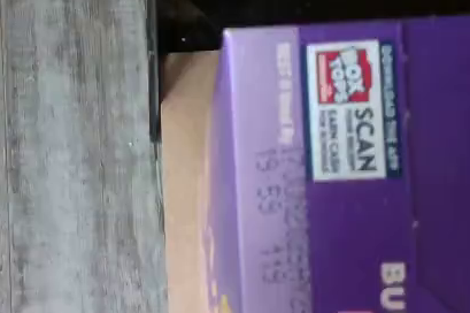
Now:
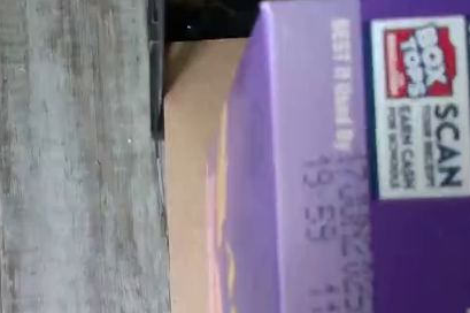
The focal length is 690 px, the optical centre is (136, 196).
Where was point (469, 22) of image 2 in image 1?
[382, 45]
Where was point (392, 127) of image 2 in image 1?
[323, 125]
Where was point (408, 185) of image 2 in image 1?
[335, 170]
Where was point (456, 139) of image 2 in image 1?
[372, 135]
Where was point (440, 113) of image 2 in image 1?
[359, 115]
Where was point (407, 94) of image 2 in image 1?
[334, 101]
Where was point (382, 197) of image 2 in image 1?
[315, 179]
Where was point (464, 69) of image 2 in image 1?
[378, 81]
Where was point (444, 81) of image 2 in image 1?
[362, 90]
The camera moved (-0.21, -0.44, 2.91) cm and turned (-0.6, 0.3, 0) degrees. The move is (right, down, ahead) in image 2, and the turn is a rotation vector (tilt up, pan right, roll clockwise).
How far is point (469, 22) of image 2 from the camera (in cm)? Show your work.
Same point in image 1: (382, 45)
Lens distortion: small
Without the rotation = (382, 45) rotated by (0.6, -0.3, 0) degrees = (379, 38)
Parallax in x = 379 - 469 = -90 px
Pixels from centre = 379 - 136 = 243 px
Depth = (focal length * move right - pixels from centre * move ahead) / parallax = (690 * (-0.21) - 243 * 2.91) / (-90) = (-144.9 - 707.13) / (-90) = -852.03 / (-90) = 9.5 cm
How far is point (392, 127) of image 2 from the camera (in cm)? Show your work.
Same point in image 1: (323, 125)
Lens distortion: small
Without the rotation = (323, 125) rotated by (0.6, -0.3, 0) degrees = (319, 118)
Parallax in x = 319 - 392 = -73 px
Pixels from centre = 319 - 136 = 183 px
Depth = (focal length * move right - pixels from centre * move ahead) / parallax = (690 * (-0.21) - 183 * 2.91) / (-73) = (-144.9 - 532.53) / (-73) = -677.43 / (-73) = 9.3 cm
